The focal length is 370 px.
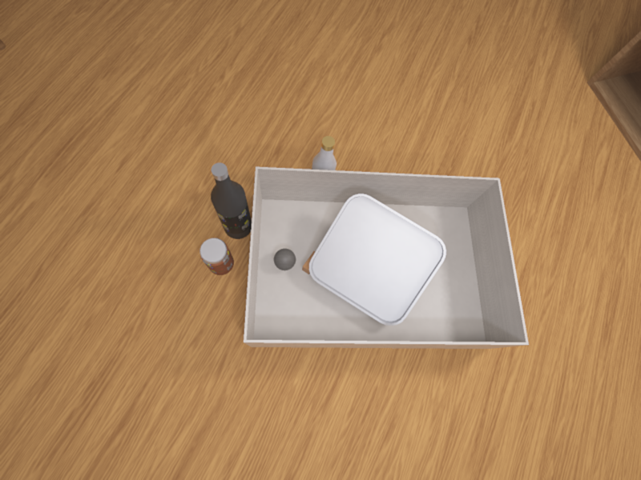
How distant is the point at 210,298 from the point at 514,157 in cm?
99.2

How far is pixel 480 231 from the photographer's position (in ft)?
3.27

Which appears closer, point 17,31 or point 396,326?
point 396,326

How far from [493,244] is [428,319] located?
251 mm

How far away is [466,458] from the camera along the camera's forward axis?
86.2cm

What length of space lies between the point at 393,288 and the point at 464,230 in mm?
307

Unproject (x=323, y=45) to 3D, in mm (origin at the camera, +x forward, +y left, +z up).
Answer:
(1234, -9, 650)

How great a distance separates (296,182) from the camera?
0.94 m

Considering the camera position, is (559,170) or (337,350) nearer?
(337,350)

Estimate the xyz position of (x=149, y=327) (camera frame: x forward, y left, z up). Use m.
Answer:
(0.896, 0.413, -0.212)

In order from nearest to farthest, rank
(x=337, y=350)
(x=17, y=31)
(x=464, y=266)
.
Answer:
(x=337, y=350)
(x=464, y=266)
(x=17, y=31)

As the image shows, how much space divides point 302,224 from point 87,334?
58.5cm

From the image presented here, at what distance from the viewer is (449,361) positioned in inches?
36.67

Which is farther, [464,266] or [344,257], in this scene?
[464,266]

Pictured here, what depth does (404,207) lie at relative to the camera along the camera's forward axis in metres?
1.06

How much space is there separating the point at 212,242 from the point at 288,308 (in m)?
0.25

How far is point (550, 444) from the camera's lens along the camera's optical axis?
888mm

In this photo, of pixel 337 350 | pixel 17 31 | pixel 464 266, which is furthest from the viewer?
pixel 17 31

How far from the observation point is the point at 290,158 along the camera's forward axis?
1.08 meters

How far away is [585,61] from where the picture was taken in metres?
1.32

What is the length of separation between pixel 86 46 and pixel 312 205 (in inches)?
34.34

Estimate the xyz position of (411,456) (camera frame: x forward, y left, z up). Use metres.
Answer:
(0.853, -0.209, -0.499)

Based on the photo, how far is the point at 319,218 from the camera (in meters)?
1.02
